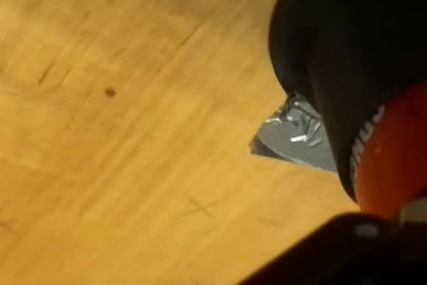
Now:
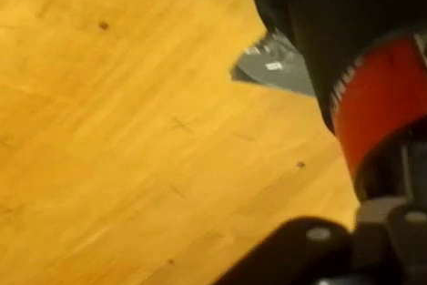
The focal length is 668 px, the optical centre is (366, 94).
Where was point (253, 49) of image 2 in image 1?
[274, 119]
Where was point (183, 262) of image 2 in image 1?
out of view
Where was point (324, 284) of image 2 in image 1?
on the gripper
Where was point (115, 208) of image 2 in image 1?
out of view
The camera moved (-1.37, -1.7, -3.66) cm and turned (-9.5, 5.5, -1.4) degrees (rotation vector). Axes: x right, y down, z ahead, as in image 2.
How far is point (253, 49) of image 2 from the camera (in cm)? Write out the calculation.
Match in image 1: (274, 119)
Lens distortion: small
With the camera's turn undone = (274, 119) rotated by (9.5, -5.5, 1.4) degrees = (207, 4)
Parallax in x = 207 − 253 = -46 px
Pixels from centre = 207 − 366 = -159 px
Depth = (focal length × move right − pixels from centre × move ahead) ÷ parallax = (668 × (-1.37) − (-159) × (-3.66)) ÷ (-46) = (-915.16 − 581.94) ÷ (-46) = -1497.1 ÷ (-46) = 32.5 cm
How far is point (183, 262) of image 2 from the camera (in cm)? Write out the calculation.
Match in image 1: out of view, so can't triangulate
Depth by eye ≈ 48.6 cm
